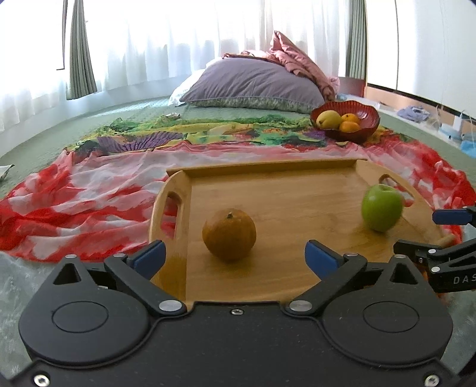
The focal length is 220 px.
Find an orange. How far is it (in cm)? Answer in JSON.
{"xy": [229, 235], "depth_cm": 19.2}
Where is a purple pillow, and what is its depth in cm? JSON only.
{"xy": [255, 80], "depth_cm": 89.2}
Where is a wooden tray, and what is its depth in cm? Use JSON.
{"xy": [283, 193], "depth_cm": 31.1}
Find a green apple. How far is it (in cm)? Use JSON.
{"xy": [382, 207], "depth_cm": 21.2}
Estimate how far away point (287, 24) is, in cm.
130.8
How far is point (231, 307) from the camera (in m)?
0.060
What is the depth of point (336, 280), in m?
0.072
